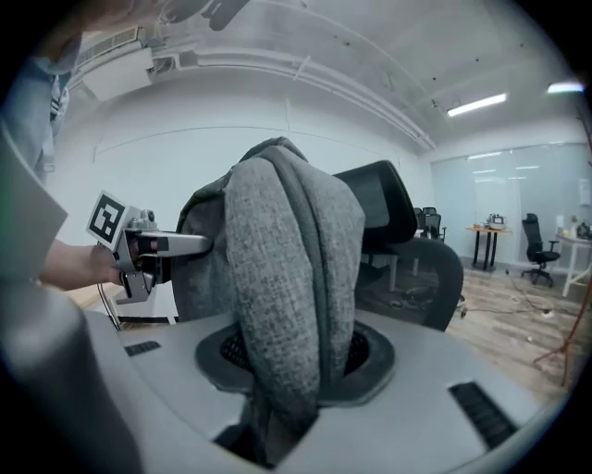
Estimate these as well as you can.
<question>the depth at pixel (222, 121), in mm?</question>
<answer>It's roughly 1186 millimetres from the lens.</answer>
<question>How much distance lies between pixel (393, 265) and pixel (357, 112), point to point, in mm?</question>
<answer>2889 millimetres or so.</answer>
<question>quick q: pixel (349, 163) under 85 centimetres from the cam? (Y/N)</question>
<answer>N</answer>
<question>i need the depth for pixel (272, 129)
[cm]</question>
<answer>I'd estimate 139.5 centimetres.</answer>
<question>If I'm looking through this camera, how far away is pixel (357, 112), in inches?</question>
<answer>The camera is 72.8 inches from pixel (357, 112).</answer>
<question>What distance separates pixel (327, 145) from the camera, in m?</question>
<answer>1.673 metres or so.</answer>
